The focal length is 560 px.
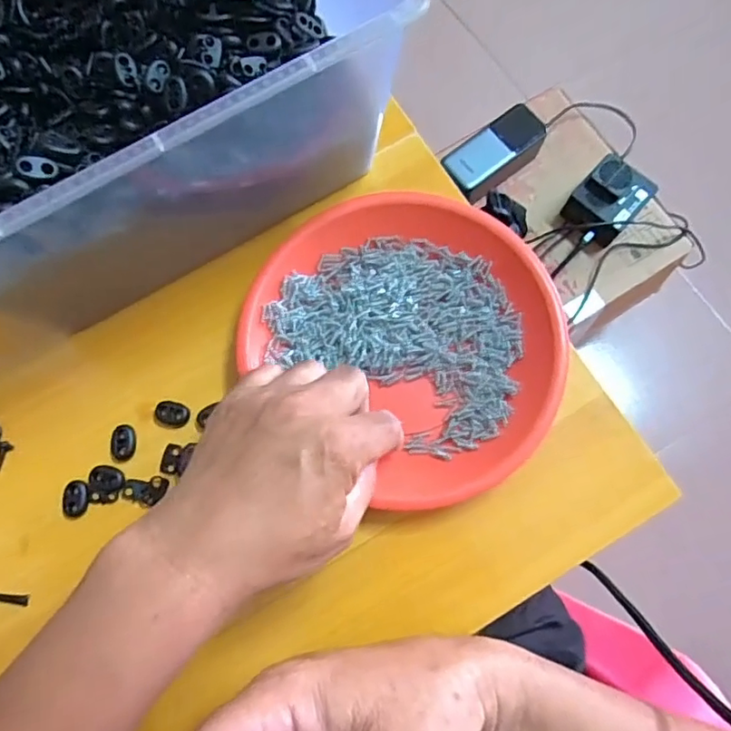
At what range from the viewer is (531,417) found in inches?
12.92

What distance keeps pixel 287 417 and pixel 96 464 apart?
6.58 inches

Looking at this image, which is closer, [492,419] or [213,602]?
[213,602]

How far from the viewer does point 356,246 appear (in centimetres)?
37.2

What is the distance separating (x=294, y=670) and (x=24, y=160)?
289 mm

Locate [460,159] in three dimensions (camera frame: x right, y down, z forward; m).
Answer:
(0.110, -0.240, 0.648)

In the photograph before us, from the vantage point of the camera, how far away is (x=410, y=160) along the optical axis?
1.312ft

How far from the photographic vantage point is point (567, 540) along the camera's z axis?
0.33m

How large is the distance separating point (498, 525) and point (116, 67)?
1.202 ft

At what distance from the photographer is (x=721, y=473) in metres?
0.93

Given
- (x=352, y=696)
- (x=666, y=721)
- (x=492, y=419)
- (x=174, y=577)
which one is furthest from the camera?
(x=492, y=419)

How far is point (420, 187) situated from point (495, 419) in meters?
0.18

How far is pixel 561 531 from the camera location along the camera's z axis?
334mm

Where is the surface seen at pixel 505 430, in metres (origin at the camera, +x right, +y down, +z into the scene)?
(0.083, 0.038, 0.331)

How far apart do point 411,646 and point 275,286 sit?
0.22m

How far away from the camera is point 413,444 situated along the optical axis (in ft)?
1.13

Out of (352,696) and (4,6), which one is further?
(4,6)

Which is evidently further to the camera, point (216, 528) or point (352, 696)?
point (216, 528)

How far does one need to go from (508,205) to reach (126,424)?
45.2 centimetres

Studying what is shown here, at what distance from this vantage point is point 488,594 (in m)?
0.33

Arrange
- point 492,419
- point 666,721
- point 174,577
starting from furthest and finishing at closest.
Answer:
point 492,419 → point 666,721 → point 174,577

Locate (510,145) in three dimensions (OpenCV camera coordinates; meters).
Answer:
(0.170, -0.258, 0.654)

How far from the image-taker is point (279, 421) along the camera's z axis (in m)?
0.25
